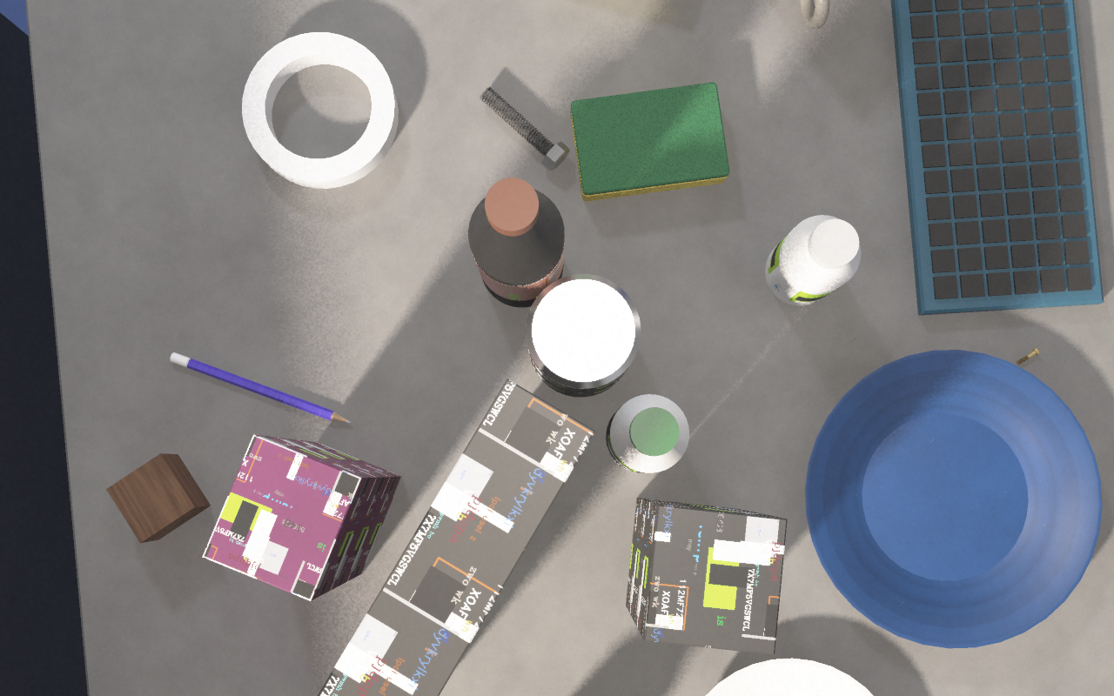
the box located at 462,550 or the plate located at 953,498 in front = box
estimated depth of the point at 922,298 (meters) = 0.974
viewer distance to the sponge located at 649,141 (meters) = 0.968
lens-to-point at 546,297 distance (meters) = 0.876
